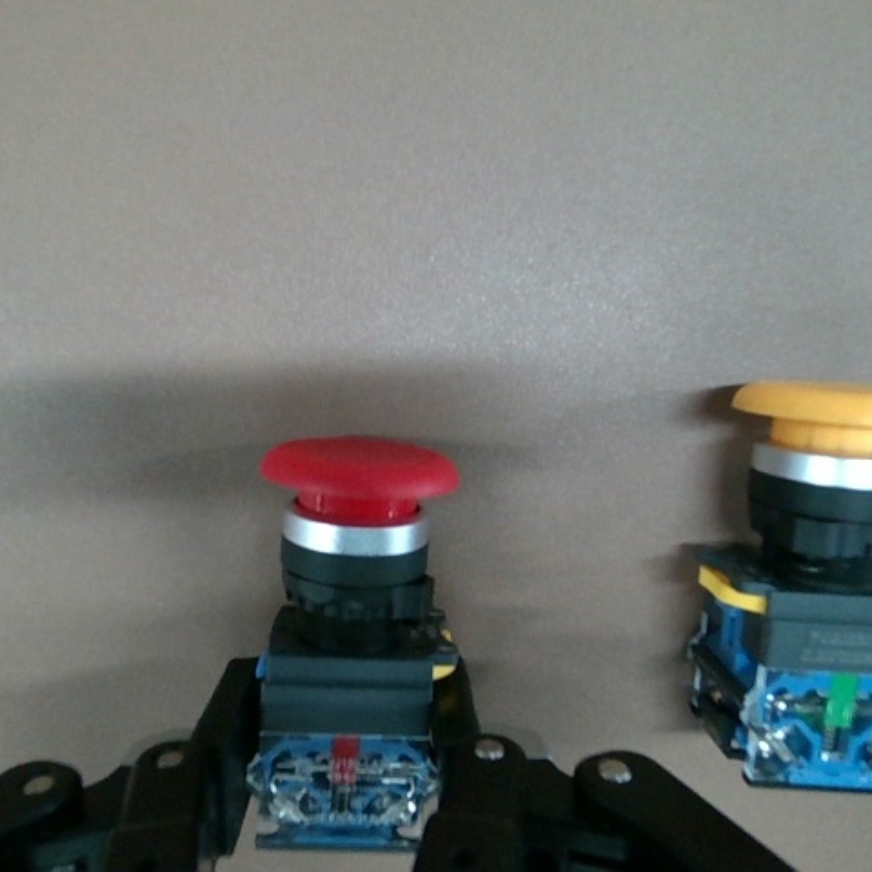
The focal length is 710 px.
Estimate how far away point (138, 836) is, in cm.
8.9
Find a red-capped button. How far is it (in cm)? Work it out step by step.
Location: (353, 480)
Edges: (271, 481), (456, 481)
Size in pixels = 456 - 271 = 185 px
True size ~ 3.5 cm
Depth = focal length * true size / size in pixels = 710 * 3.5 / 185 = 13.4 cm
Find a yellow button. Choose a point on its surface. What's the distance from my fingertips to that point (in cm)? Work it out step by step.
Where the fingertips would meet: at (344, 694), depth ~ 16.4 cm
Yellow button: at (836, 418), depth ~ 12.7 cm
Ahead = object depth - fingertip depth = 12.7 - 16.4 = -3.7 cm
Right of the fingertips ~ 9.2 cm
Down from the fingertips ~ -6.3 cm
Distance = sqrt(ahead**2 + right**2 + down**2) = sqrt((-3.7)**2 + 9.2**2 + (-6.3)**2) = 11.7 cm
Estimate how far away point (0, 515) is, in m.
0.16
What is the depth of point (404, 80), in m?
0.15
